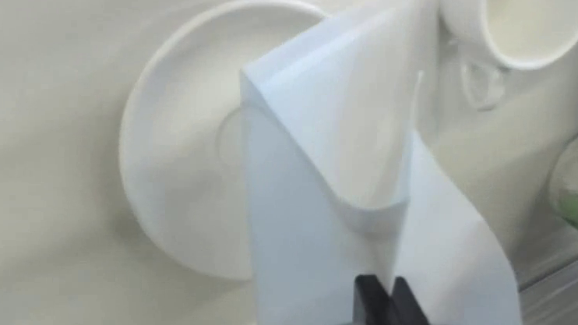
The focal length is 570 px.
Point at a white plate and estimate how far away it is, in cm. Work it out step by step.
Location: (178, 143)
Endpoints: (170, 255), (242, 0)
Span in the image = √((242 - 170)² + (255 - 0)²) = 265 px
Physical span ≈ 10.4 cm
Depth = focal length · physical span / span in the image = 570 · 10.4 / 265 = 22.4 cm
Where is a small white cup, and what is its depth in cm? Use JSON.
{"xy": [517, 1], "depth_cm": 25.6}
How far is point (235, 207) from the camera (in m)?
0.255
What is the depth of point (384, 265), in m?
0.182
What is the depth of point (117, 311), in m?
0.264
